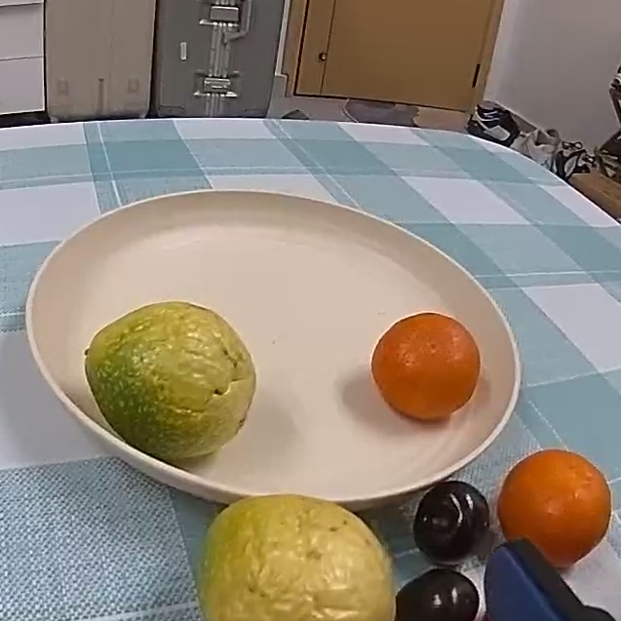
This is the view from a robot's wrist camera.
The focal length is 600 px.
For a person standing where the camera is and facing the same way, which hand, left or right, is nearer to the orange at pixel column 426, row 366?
right
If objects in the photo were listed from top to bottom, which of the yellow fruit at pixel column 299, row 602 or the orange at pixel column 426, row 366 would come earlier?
the orange
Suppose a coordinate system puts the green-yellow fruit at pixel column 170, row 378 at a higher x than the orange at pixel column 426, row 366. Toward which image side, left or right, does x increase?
left
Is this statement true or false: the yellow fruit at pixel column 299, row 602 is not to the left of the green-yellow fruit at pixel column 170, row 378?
true
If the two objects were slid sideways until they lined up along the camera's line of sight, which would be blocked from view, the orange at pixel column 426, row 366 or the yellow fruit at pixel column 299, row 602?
the orange
